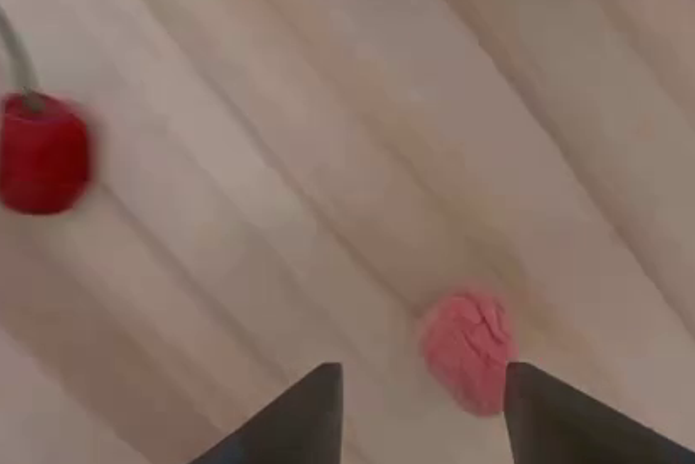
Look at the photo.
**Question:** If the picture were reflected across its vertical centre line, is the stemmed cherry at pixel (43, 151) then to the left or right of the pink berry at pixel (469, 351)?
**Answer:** Right.

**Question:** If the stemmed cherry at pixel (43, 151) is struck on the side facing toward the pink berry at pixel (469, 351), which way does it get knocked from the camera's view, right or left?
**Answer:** Left.

